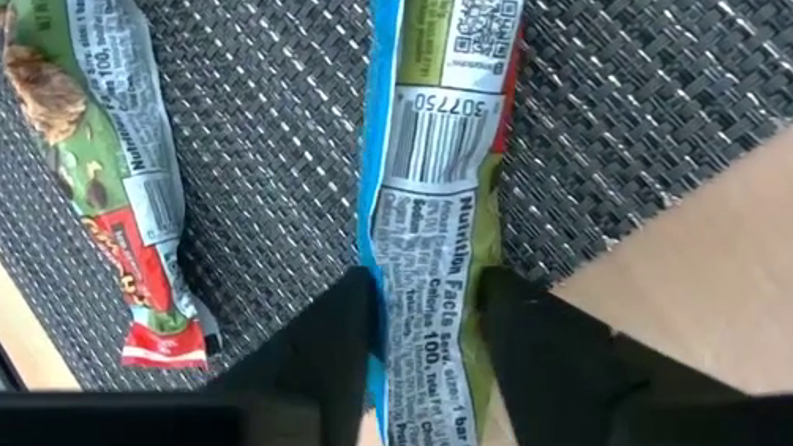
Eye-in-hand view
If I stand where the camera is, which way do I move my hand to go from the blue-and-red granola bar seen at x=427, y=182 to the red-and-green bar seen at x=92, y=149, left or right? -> left
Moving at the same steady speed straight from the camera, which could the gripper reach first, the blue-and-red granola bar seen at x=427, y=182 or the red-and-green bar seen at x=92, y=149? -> the blue-and-red granola bar
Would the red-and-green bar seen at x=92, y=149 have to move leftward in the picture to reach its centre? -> no
